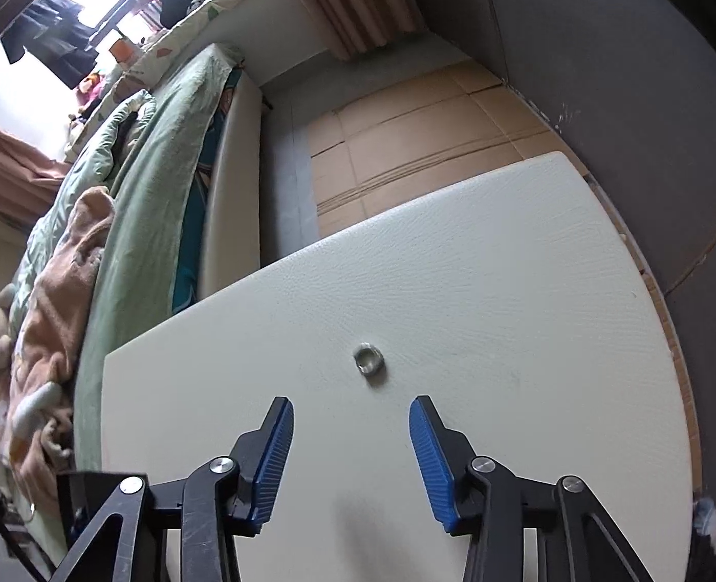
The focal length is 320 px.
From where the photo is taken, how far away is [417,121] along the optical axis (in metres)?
0.84

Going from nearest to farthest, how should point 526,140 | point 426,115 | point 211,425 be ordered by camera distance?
1. point 211,425
2. point 526,140
3. point 426,115

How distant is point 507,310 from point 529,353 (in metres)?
0.02

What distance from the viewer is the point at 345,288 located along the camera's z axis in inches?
6.33

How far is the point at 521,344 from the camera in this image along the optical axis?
0.11 metres

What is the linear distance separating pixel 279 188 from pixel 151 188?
0.56 m

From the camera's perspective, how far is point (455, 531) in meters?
0.06

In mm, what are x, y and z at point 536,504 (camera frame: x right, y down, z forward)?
(47, 54, 58)

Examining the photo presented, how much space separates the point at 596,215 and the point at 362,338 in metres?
0.13

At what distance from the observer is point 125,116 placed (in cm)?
58.9

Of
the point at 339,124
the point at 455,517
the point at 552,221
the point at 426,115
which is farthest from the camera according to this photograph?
the point at 339,124

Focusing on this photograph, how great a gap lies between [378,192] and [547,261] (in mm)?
712

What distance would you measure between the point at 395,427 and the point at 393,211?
0.11 meters

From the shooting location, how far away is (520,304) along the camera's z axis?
119 mm

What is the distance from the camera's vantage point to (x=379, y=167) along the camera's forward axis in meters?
0.82

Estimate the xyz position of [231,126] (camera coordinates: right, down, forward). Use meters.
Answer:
(-0.370, -0.505, 0.802)

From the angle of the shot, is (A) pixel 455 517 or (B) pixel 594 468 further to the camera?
(B) pixel 594 468

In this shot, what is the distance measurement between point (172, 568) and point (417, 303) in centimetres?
25.8

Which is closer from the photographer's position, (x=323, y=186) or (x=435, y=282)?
(x=435, y=282)

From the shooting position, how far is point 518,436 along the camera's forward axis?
100 millimetres

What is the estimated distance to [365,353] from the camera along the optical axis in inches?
5.57

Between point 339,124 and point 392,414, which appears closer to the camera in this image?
point 392,414

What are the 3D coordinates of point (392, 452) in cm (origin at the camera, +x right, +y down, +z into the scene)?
(1.5, 6.7, 11.9)
